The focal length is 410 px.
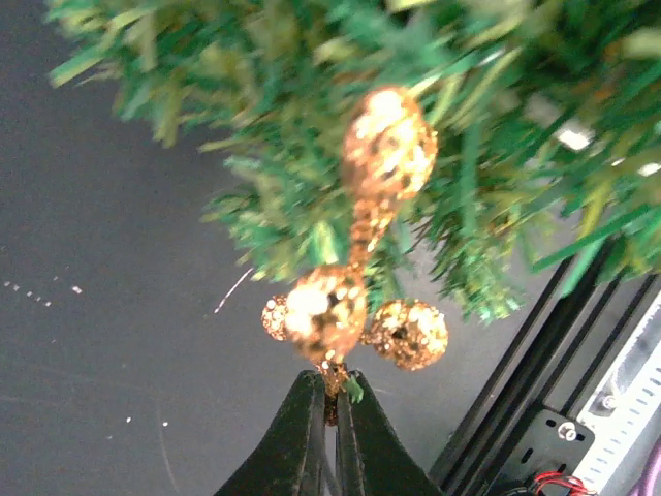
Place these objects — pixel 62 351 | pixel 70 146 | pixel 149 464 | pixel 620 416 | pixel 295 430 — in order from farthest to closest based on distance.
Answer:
pixel 620 416, pixel 149 464, pixel 62 351, pixel 70 146, pixel 295 430

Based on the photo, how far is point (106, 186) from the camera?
0.257m

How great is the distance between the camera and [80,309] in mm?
270

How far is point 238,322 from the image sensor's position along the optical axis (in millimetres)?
290

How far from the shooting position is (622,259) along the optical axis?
0.280 ft

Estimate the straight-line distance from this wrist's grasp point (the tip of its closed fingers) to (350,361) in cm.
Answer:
21.9

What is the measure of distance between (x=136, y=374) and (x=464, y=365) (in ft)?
0.818

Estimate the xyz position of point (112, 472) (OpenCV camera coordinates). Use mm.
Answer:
(-163, 164, 297)

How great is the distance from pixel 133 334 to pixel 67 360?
1.86 inches

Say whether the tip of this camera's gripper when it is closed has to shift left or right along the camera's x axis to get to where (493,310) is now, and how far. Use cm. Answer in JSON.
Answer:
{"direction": "right", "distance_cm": 5.1}

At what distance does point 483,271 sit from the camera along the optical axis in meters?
0.128

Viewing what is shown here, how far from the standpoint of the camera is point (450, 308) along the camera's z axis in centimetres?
31.6

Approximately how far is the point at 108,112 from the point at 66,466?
0.823 feet

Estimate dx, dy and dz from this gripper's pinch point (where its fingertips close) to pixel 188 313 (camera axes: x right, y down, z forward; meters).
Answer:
(-0.101, 0.011, 0.187)

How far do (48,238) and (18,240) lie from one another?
0.058ft

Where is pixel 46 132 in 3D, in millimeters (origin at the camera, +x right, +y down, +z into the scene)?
(-174, -72, 245)

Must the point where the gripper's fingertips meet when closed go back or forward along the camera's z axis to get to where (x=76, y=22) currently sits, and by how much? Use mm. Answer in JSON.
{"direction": "back", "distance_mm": 21}

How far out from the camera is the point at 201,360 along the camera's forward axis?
0.291m

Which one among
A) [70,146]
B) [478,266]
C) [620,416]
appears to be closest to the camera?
[478,266]

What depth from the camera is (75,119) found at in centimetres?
24.7

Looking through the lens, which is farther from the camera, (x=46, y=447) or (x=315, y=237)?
(x=46, y=447)

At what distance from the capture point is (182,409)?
0.971ft

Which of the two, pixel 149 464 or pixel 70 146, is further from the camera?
pixel 149 464

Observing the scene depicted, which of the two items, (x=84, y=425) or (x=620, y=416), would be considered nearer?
(x=84, y=425)

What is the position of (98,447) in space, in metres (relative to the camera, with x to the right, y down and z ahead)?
(-0.169, 0.143, 0.291)

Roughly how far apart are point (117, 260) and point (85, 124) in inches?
3.44

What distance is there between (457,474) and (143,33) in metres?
0.395
